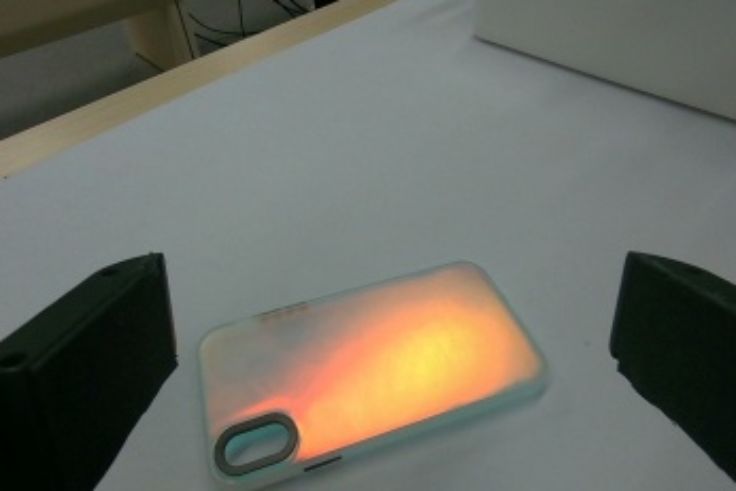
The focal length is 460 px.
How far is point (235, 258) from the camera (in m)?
0.262
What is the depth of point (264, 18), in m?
2.017
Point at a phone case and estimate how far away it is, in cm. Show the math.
Location: (356, 368)
Endpoints: (207, 416), (515, 320)
Size in the image = sqrt((515 - 207)**2 + (416 - 320)**2) = 323 px
Physical size ~ 14.9 cm
Depth = focal length * physical size / size in the image = 460 * 14.9 / 323 = 21.2 cm
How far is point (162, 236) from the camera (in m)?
0.275
